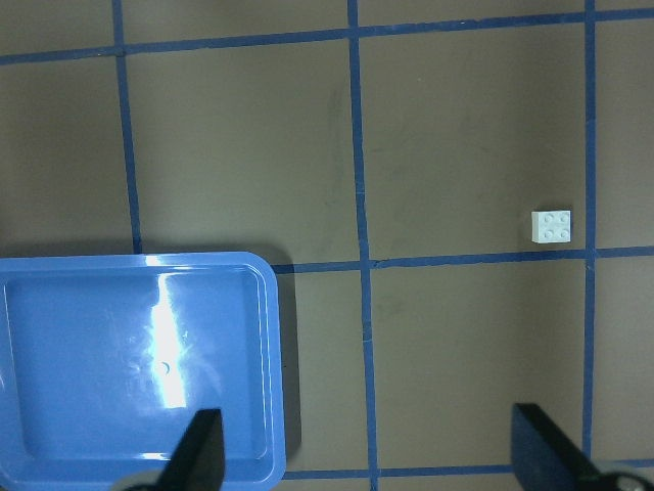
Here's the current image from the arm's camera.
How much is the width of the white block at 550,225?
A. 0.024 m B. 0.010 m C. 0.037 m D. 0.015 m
C.
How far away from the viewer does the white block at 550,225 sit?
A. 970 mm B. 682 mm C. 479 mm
C.
